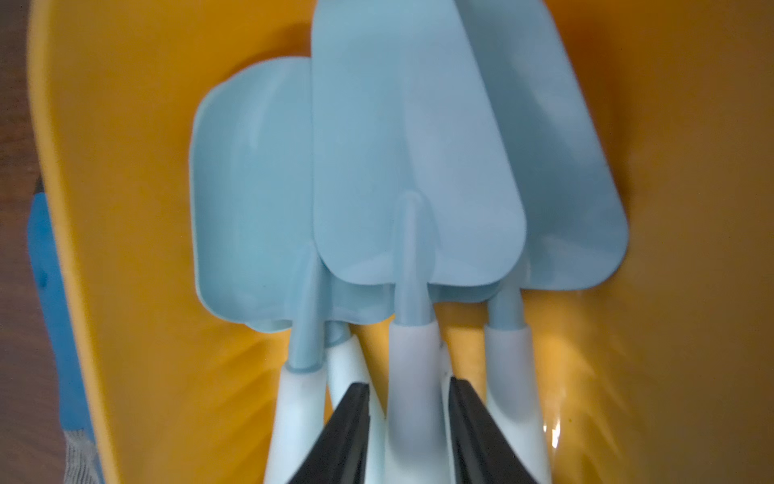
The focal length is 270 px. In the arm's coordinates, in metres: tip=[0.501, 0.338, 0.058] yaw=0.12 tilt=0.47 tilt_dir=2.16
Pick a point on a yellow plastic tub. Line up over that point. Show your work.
Yellow plastic tub: at (181, 387)
Spot straight below the gripper: (401, 398)
Offset right in the image: about -0.073 m
Offset up in the image: about 0.004 m
Image right, in the arm's axes = (cos(yaw), sin(yaw)) = (cos(0.12), sin(0.12)) = (0.993, 0.120)
Image up, in the arm's axes = (-sin(yaw), cos(yaw)) = (-0.120, 0.993)
Move = offset right * image right + offset up * image up = -0.073 * (0.993, 0.120) + 0.004 * (-0.120, 0.993) = (-0.073, -0.005) m
Goal = tip + move = (0.501, 0.338) + (-0.073, -0.005) = (0.428, 0.333) m
Length of the move = sqrt((-0.073)^2 + (-0.005)^2) = 0.073 m
Lined up before the move (within 0.02 m)? 0.073 >= 0.02, so no
